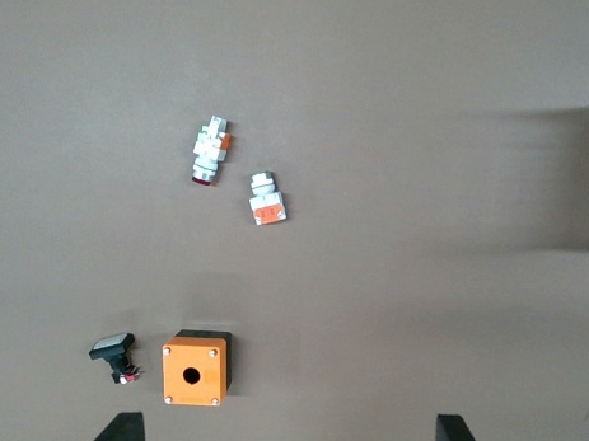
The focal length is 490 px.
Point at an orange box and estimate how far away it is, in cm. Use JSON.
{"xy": [195, 355], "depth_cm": 60.3}
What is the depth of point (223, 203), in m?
0.633
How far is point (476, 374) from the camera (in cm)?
65.4
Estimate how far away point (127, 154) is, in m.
0.628
